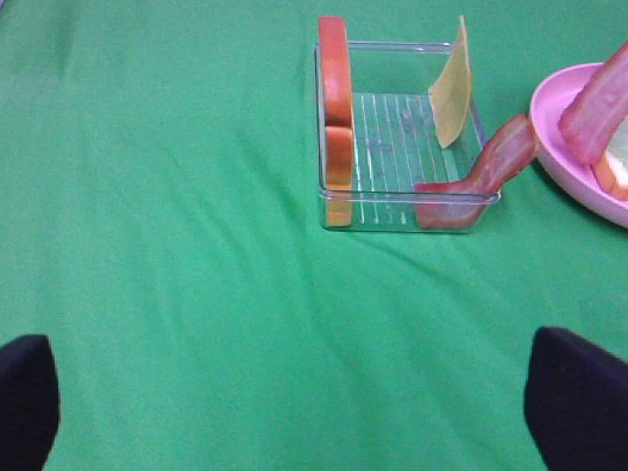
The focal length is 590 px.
[request] Point x=213, y=110 is how far from the camera? Reply in plain English.
[reply] Approximately 53.8 centimeters.
[request] What's the distance to point x=10, y=237 from the camera position? Reply in plain English.
[reply] Its depth is about 43.1 centimeters.
[request] checking depth order, point x=573, y=167 or point x=146, y=326 nearer the camera? Reply in plain English.
[reply] Point x=146, y=326, I think.
[request] Depth of point x=418, y=175 from the viewer? Reply in plain English.
[reply] Roughly 50.3 centimeters from the viewpoint.
[request] Distance between point x=213, y=110 and point x=0, y=108 please
Reply in plain English.
[reply] I'd say 19.0 centimeters.
[request] How much distance separates the camera from point x=0, y=108? Reply in plain English.
[reply] About 52.0 centimeters from the camera.
[request] What is the depth value of point x=232, y=4? Reply in plain English.
[reply] It's roughly 65.4 centimeters from the lens.
